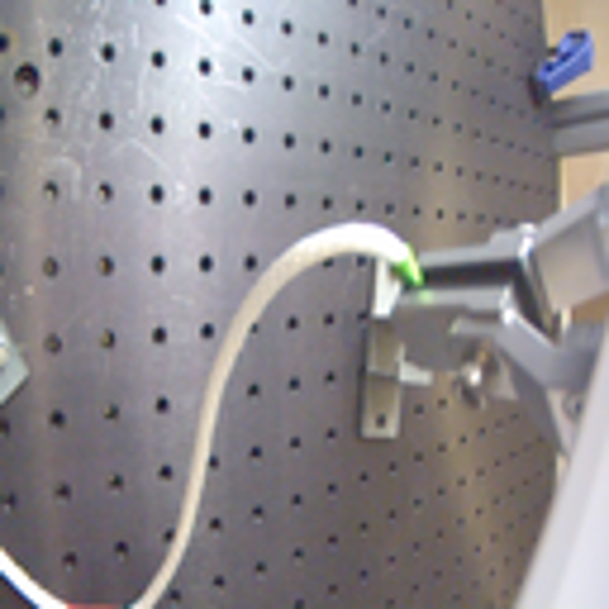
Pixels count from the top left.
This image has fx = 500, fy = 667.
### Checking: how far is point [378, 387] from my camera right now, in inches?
11.8 in.

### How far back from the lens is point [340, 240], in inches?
It's roughly 5.1 in from the lens.

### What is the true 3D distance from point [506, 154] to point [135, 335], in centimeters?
My estimate is 31.6 cm.

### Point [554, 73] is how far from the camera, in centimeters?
40.8 cm, roughly.

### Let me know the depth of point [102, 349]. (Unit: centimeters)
About 20.9 cm from the camera.

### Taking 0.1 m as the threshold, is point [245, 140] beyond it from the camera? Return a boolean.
True

